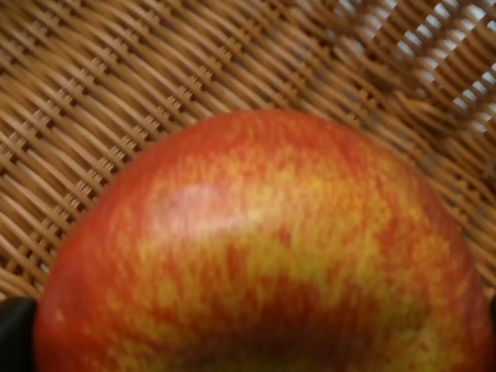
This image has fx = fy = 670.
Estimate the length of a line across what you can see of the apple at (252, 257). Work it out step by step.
True size ~ 6.6 cm
Opposite edges: (57, 257), (471, 257)
Size in the image = 471 - 57 = 414 px
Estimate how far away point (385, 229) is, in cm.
9.9
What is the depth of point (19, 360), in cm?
10.5
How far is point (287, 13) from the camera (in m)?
0.236
